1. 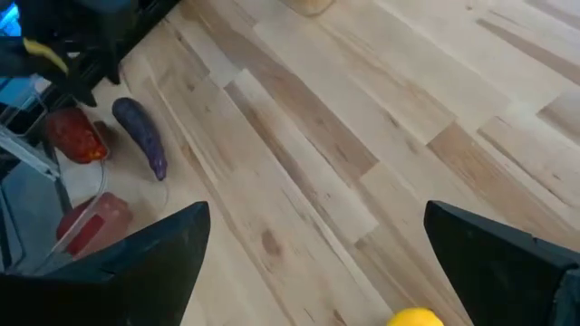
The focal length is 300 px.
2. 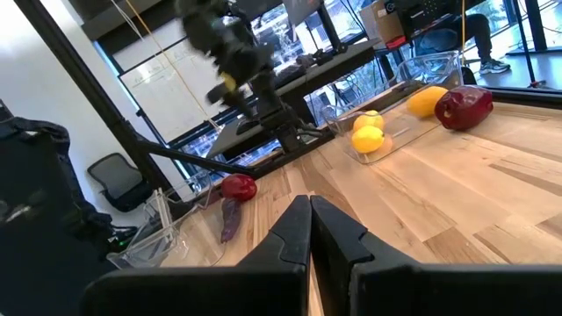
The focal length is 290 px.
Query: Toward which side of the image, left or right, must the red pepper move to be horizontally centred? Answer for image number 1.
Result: right
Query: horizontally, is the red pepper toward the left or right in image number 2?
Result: right
